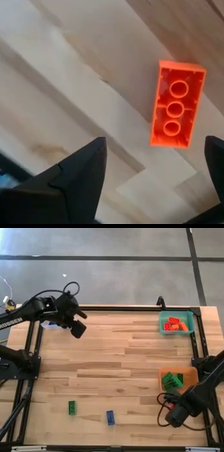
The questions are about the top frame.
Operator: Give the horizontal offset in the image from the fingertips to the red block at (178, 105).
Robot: Maybe 1.9 cm to the right.
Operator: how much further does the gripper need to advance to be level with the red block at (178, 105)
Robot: 5.3 cm more.
